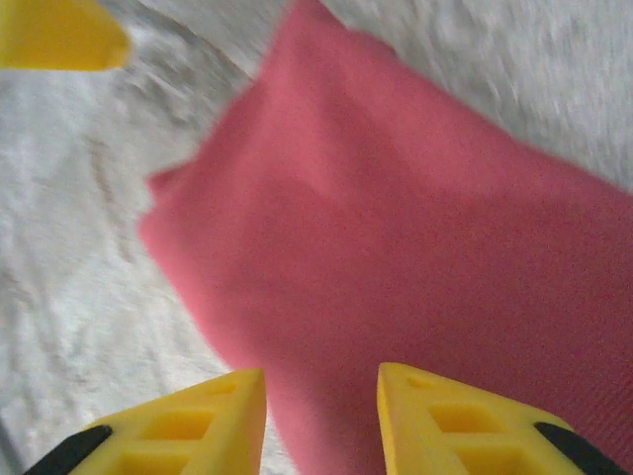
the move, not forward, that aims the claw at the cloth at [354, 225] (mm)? 14 millimetres to the right / 9 millimetres up
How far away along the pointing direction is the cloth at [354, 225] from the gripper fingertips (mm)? approximately 76 millimetres
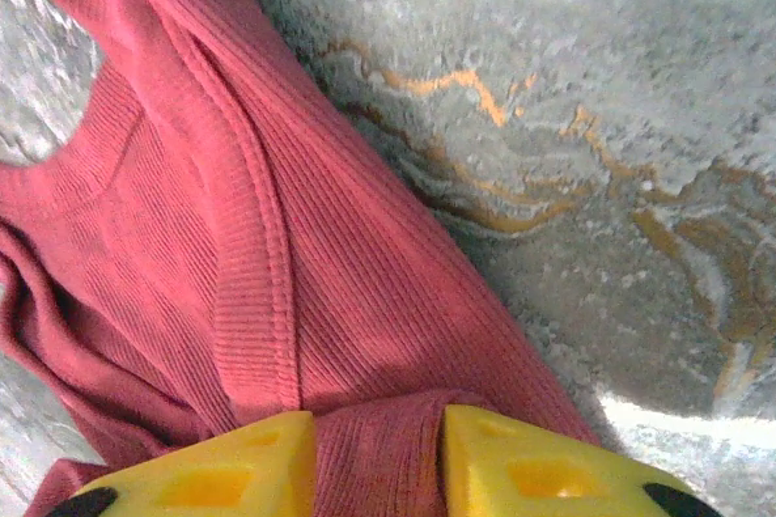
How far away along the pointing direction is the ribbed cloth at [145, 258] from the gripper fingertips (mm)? approximately 70 millimetres
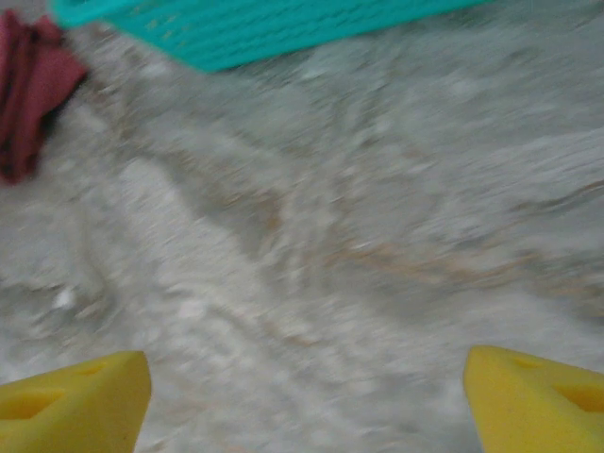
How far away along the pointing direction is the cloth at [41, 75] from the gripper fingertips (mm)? approximately 341 millimetres
